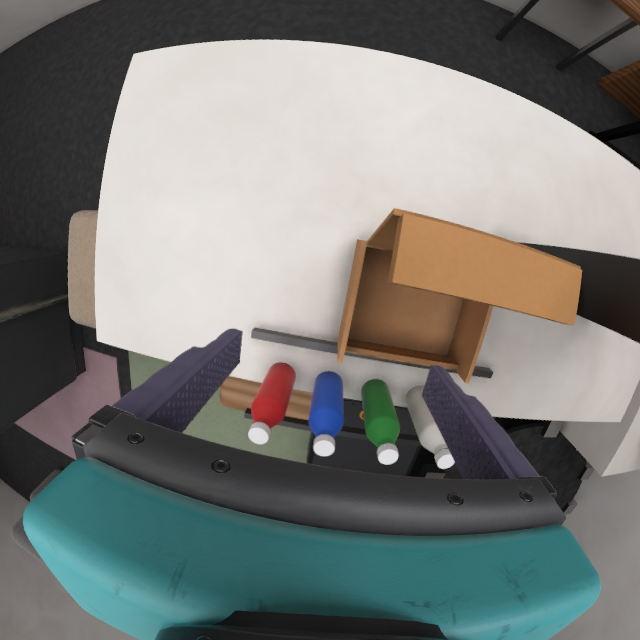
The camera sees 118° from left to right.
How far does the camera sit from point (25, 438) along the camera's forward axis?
73.33 inches

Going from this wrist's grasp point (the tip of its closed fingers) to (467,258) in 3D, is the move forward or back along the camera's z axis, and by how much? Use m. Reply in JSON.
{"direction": "forward", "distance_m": 0.042}

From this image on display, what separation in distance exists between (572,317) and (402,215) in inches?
8.31

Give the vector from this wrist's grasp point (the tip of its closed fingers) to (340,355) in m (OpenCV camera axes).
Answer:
(0.023, 0.027, 0.295)

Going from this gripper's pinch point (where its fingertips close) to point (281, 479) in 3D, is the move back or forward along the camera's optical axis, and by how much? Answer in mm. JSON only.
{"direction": "back", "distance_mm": 140}

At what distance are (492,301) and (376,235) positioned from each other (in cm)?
16.7

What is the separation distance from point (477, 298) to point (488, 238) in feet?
0.183

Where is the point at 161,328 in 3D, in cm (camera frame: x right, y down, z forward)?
(-35.7, 1.9, 63.8)

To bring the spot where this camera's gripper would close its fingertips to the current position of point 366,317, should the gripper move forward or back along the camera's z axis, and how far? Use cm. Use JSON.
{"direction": "forward", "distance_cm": 39.1}

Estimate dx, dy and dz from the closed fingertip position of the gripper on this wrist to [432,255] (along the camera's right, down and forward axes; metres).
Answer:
(0.086, -0.085, 0.043)

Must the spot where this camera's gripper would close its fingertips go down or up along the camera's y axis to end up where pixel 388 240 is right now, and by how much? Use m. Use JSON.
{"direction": "up", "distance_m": 0.131}

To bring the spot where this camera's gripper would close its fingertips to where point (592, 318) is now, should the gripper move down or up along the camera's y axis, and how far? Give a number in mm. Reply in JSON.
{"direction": "up", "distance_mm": 32}

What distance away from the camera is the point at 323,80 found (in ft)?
1.579

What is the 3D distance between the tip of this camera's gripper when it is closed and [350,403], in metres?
1.028

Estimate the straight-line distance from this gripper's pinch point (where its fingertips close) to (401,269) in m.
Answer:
0.103

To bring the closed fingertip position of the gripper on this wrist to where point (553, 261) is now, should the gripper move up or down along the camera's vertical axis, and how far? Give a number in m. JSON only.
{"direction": "up", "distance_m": 0.088}

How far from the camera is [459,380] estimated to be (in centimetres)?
63.1

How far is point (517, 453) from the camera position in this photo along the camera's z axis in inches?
4.04

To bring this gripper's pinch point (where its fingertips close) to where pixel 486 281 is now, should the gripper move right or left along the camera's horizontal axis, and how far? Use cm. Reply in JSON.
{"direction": "right", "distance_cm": 13.9}

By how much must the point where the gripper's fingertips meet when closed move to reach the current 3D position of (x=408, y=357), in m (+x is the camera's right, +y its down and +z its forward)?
(0.149, 0.037, 0.335)
